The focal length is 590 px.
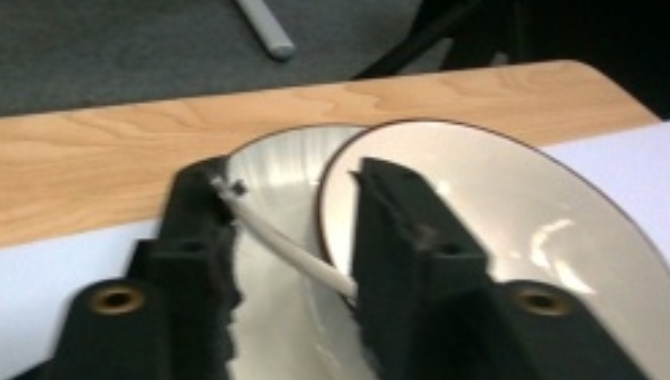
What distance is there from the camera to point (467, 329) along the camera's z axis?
8.2 cm

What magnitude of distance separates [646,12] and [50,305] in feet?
3.708

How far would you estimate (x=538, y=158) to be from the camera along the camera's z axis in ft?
0.735

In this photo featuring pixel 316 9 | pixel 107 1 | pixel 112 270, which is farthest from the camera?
pixel 316 9

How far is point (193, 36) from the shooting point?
1.482 metres

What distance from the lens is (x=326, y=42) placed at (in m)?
1.658

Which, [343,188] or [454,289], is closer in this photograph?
[454,289]

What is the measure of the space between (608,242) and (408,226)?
5.94 inches

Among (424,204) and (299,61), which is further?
(299,61)

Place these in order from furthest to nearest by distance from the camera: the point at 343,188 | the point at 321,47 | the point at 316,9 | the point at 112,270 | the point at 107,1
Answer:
1. the point at 316,9
2. the point at 321,47
3. the point at 107,1
4. the point at 112,270
5. the point at 343,188

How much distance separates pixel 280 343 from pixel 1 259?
0.108m

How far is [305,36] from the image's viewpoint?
64.89 inches

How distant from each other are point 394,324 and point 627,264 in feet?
0.484

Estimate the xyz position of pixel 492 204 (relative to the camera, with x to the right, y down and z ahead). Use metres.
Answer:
(0.056, 0.005, 0.226)

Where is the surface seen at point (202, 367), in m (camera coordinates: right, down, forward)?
(-0.018, 0.024, 0.078)

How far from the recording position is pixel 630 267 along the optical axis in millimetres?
208

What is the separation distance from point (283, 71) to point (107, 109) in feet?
3.994

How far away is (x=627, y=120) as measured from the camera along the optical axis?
0.464 metres

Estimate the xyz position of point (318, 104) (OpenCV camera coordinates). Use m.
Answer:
(-0.011, -0.053, 0.369)

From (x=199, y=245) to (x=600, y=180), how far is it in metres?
0.334

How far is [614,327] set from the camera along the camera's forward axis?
0.201 m

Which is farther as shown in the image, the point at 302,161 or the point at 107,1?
the point at 107,1

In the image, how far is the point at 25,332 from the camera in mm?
187
